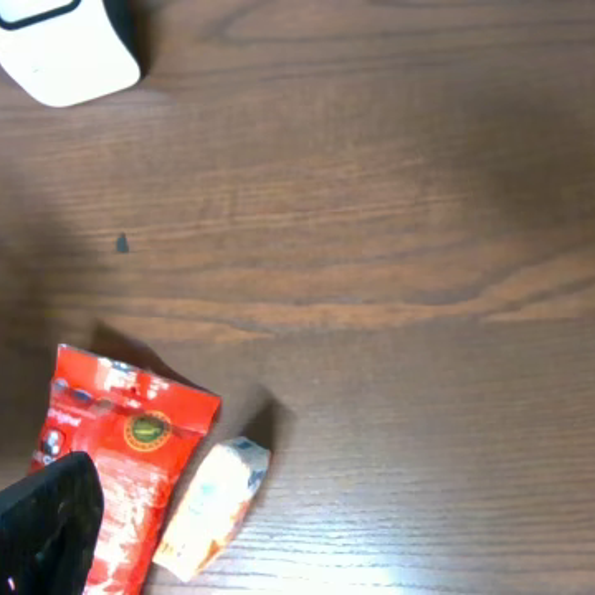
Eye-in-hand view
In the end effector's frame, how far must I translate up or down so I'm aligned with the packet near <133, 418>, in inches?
5.7 in down
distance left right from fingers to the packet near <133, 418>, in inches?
5.8 in to the left
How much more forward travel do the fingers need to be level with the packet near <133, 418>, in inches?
8.2 in
